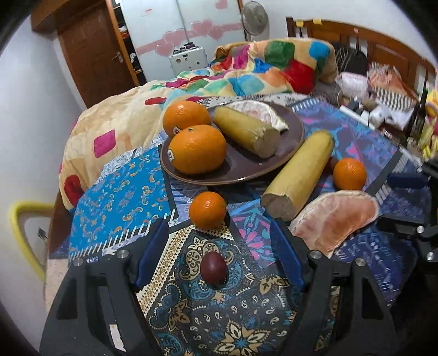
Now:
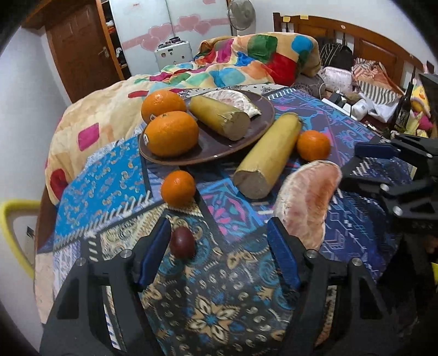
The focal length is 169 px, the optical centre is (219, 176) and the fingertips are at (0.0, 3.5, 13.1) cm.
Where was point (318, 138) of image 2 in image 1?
[355, 167]
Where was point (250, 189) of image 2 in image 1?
[275, 211]
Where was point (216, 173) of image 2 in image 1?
[246, 194]
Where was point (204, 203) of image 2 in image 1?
[235, 226]
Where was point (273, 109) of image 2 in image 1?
[302, 125]
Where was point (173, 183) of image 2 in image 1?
[204, 205]
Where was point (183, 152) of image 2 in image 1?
[210, 170]
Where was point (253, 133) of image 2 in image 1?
[284, 152]
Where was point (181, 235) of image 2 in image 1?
[212, 259]
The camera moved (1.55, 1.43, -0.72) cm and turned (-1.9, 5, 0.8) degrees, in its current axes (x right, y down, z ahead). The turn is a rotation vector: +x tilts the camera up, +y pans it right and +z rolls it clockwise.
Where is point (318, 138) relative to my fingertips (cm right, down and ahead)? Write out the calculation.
In image 1: (355, 167)
Lens distortion: too large to triangulate
Depth by eye ≈ 14.2 cm
Right of the camera ≈ 9.7 cm
Down from the camera ≈ -3.7 cm
From the fingertips = (right, down, depth) − fingertips = (9.7, -3.7, 14.2) − (0.0, 3.5, 13.1) = (9.7, -7.2, 1.1) cm
Would the fingertips close on that exact spot? no
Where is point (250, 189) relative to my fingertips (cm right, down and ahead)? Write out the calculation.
In image 1: (275, 211)
Lens distortion: too large to triangulate
Depth by eye ≈ 13.9 cm
Right of the camera = (x − centre x) × depth ÷ focal length = (250 − 219) × 13.9 ÷ 169 = 2.5 cm
Down from the camera = (y − centre y) × depth ÷ focal length = (189 − 176) × 13.9 ÷ 169 = 1.1 cm
From the fingertips = (right, down, depth) − fingertips = (2.5, 1.1, 13.9) − (0.0, 3.5, 13.1) = (2.5, -2.4, 0.8) cm
Would the fingertips close on that exact spot? no
